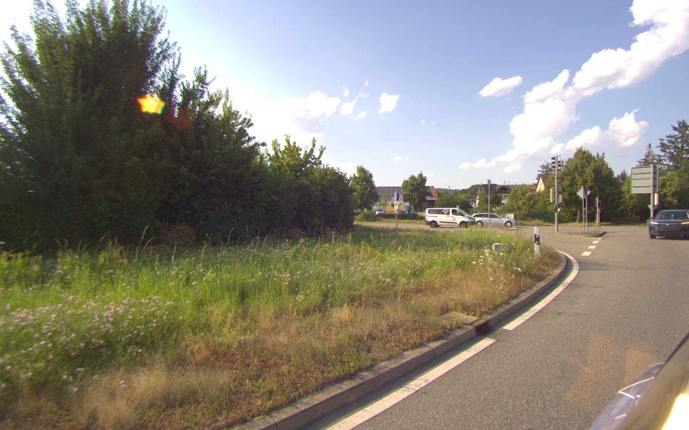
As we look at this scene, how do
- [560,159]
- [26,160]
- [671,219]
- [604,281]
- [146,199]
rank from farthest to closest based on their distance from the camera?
[560,159] → [671,219] → [146,199] → [26,160] → [604,281]

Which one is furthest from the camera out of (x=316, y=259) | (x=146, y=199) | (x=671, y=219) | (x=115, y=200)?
(x=671, y=219)

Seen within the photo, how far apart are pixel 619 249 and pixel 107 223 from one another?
18.6 m

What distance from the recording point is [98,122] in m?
12.4

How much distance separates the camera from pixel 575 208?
62.1 meters

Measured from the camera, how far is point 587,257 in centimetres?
1215

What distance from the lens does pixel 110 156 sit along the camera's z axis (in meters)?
10.9

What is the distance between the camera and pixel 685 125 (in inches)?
2575

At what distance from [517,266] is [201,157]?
11.6 meters

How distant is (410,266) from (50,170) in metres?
10.00

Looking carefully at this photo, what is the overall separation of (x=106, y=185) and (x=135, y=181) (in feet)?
2.72

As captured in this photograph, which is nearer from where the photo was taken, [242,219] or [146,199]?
[146,199]

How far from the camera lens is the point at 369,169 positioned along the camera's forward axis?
224 feet

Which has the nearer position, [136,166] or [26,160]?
[26,160]

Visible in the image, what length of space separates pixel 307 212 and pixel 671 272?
533 inches

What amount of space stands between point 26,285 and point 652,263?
48.0 feet

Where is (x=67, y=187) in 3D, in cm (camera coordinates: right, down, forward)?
(-781, -74, 1012)

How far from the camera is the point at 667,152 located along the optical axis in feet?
218

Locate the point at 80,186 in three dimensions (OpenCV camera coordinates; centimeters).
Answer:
(-772, -79, 1049)

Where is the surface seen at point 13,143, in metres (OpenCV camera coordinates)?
(-8.96, -1.87, 9.66)

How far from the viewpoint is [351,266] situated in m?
6.90

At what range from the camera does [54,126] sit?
988 cm
